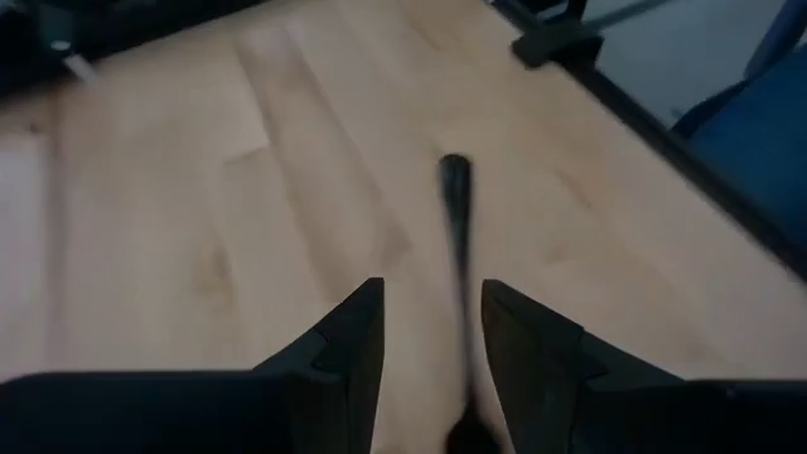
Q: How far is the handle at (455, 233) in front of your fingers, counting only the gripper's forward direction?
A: about 10.5 cm
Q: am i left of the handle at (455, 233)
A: yes
